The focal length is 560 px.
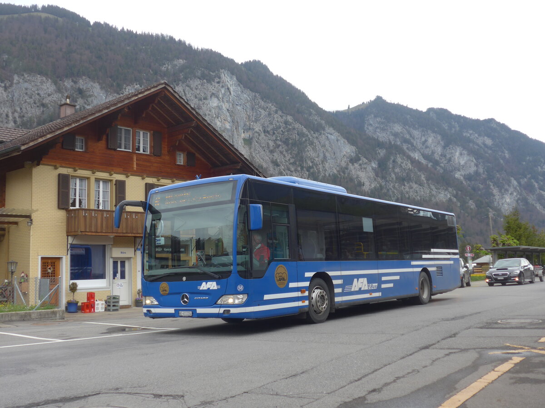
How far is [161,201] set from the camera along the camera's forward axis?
11.9 metres

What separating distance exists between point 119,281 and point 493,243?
43.0 m

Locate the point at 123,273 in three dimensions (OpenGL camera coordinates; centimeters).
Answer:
(-676, -315, -2555)

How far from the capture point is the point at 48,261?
2311 cm

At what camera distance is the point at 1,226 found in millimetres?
23859

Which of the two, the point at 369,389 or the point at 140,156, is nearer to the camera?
the point at 369,389

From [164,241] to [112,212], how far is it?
13.2 m

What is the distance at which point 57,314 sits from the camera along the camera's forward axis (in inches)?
734

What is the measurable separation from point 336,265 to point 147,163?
15.8m

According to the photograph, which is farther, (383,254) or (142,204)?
(383,254)

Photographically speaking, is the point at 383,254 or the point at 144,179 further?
the point at 144,179

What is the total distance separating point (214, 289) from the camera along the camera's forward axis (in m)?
10.7

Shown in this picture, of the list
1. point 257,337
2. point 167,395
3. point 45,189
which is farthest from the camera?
point 45,189

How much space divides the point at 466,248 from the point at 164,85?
25.5 meters

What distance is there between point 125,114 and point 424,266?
15824 millimetres

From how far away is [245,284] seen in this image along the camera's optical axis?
10570mm

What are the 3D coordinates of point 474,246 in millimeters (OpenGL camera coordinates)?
(19376, -4110, -53844)

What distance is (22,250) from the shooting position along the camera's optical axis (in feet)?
74.7

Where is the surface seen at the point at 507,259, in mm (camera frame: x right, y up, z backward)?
(14044, -3291, -33531)

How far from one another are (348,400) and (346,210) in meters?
9.02

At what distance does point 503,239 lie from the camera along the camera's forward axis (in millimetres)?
56656

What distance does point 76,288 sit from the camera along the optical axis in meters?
22.8

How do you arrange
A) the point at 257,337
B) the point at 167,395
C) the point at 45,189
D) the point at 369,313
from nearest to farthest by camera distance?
1. the point at 167,395
2. the point at 257,337
3. the point at 369,313
4. the point at 45,189
